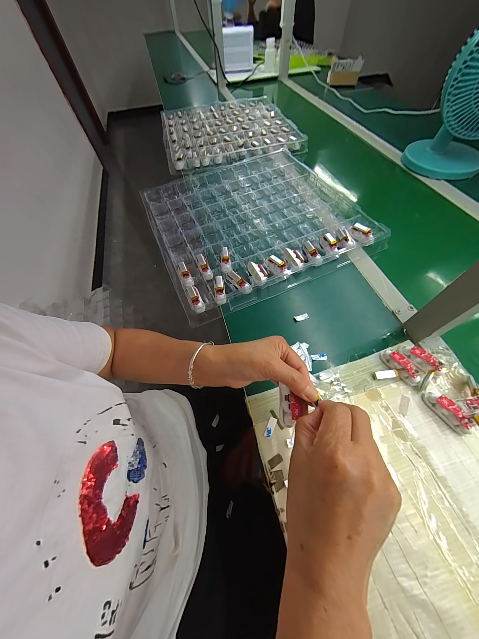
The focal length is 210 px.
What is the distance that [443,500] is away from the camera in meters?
0.258

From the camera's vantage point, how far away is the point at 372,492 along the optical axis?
141 millimetres

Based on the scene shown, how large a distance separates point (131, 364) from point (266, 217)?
47.5 centimetres

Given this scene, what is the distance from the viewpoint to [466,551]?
0.235 m

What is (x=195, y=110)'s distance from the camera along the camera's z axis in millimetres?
904

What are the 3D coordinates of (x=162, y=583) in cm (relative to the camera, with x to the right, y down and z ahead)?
(-9.4, 32.3, 26.1)

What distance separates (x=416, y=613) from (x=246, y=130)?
3.713ft

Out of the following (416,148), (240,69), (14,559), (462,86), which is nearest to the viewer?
(14,559)

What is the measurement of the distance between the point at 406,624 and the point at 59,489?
1.175ft

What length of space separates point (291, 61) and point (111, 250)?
1641mm

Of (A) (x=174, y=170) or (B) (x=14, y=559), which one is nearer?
(B) (x=14, y=559)

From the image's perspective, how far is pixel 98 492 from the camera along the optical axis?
20.1cm

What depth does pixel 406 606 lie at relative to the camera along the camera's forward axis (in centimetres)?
21.9

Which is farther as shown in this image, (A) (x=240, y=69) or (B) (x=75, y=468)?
(A) (x=240, y=69)

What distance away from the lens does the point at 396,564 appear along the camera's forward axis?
0.233m

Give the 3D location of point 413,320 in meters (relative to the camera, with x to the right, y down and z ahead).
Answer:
(0.293, 0.001, 0.359)

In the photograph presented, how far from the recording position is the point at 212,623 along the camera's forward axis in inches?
13.47

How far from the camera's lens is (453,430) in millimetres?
292

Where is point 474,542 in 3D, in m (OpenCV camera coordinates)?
(0.262, 0.249, 0.237)

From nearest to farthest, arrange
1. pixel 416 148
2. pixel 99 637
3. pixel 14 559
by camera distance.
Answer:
pixel 14 559 < pixel 99 637 < pixel 416 148

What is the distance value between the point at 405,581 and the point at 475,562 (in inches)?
3.16

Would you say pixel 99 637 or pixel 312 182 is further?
pixel 312 182

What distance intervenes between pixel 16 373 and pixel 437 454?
0.481 metres
